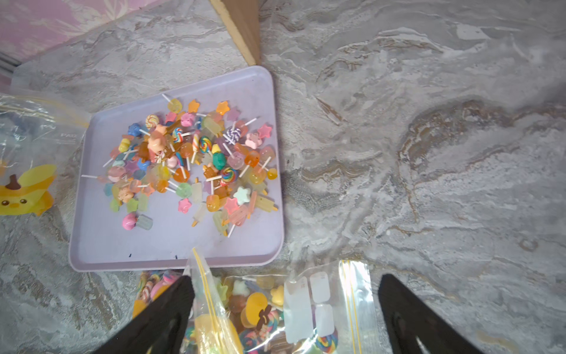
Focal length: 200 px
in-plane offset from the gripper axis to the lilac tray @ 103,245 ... left by 304mm and down by 161mm
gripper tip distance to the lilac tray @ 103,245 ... 390mm
